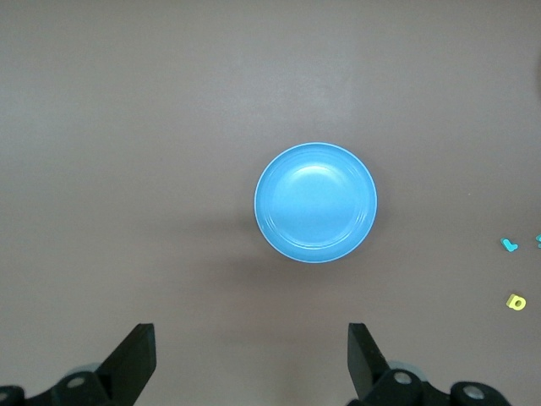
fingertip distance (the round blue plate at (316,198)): 16 in.
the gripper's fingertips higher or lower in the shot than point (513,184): Lower.
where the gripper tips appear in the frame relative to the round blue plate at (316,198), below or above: Below.
